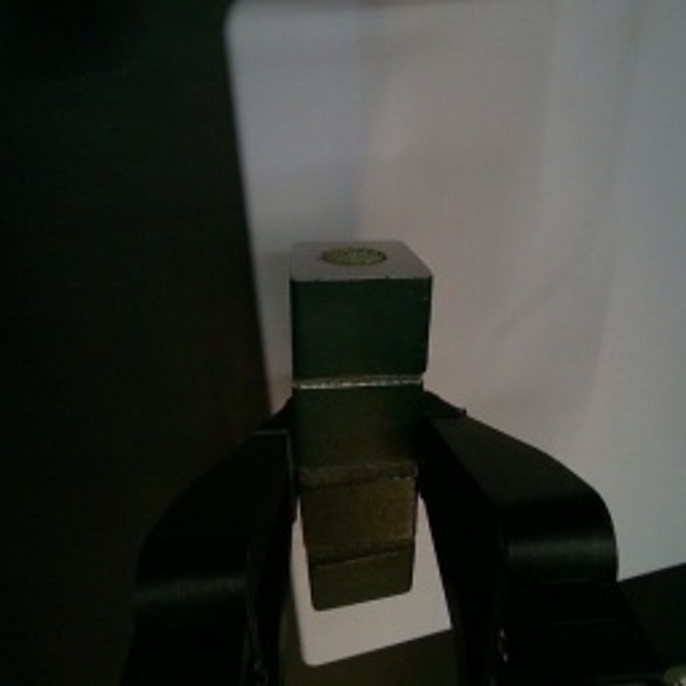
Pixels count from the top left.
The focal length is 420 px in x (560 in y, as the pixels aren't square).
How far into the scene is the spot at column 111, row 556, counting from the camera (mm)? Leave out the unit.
168
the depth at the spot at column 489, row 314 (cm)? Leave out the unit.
15.7
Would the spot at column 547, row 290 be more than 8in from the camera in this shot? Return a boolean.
False
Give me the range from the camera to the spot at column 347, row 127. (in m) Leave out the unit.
0.131
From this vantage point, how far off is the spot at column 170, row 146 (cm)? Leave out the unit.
12.4
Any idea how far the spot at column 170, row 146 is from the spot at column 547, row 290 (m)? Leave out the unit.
0.136
